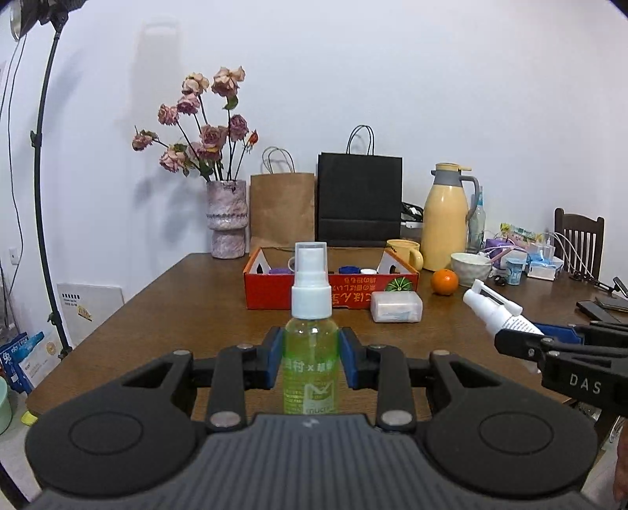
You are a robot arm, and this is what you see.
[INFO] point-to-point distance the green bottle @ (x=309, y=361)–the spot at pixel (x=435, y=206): 75cm
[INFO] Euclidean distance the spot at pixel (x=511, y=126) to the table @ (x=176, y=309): 132cm
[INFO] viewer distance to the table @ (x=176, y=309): 52cm
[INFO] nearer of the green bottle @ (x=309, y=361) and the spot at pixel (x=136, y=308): The green bottle @ (x=309, y=361)
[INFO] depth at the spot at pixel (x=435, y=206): 77cm
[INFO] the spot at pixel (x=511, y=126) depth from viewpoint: 90cm
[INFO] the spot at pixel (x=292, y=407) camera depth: 15cm
